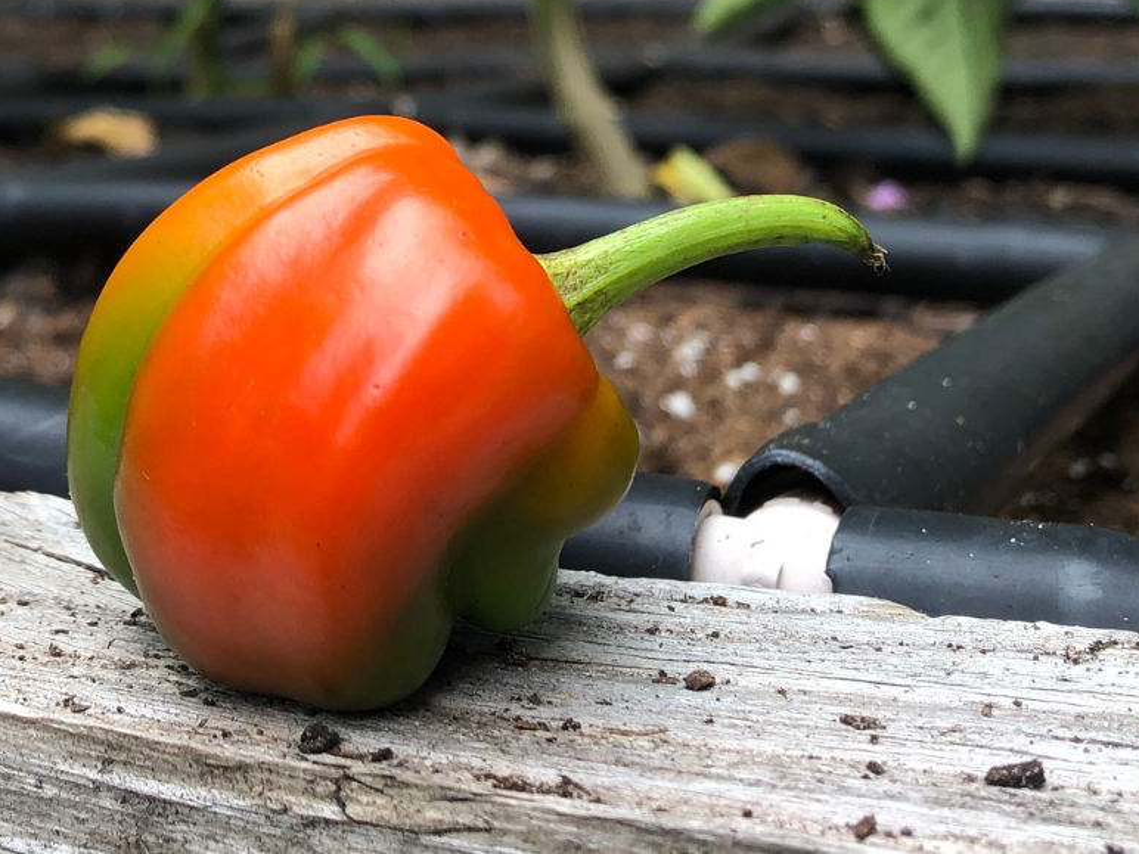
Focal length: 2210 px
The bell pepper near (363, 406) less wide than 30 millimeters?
No.
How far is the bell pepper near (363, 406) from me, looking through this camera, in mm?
262 millimeters.
